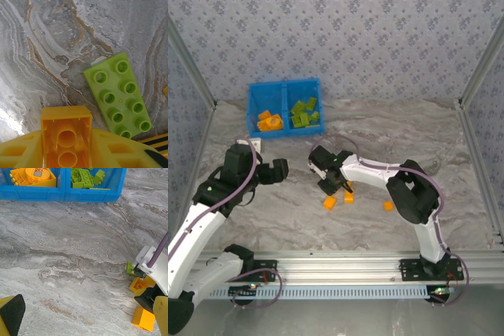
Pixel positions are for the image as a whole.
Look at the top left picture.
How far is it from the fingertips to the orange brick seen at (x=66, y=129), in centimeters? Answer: 1.1 centimeters
